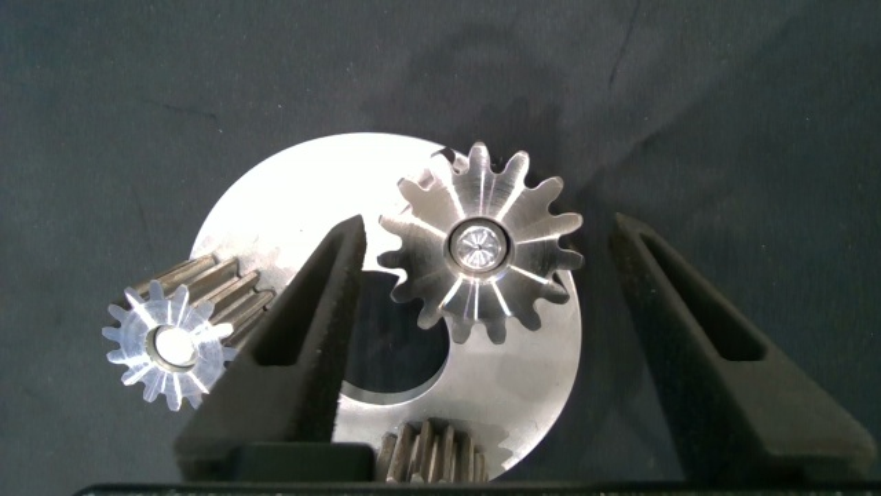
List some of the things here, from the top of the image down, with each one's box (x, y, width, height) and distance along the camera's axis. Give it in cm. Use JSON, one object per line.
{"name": "round metal plate", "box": [191, 134, 390, 344], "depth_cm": 15.0}
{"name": "silver metal gear", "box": [379, 142, 205, 202], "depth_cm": 11.4}
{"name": "silver metal gear", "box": [102, 256, 172, 155], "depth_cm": 13.1}
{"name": "silver metal gear", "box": [376, 419, 113, 63], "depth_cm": 14.9}

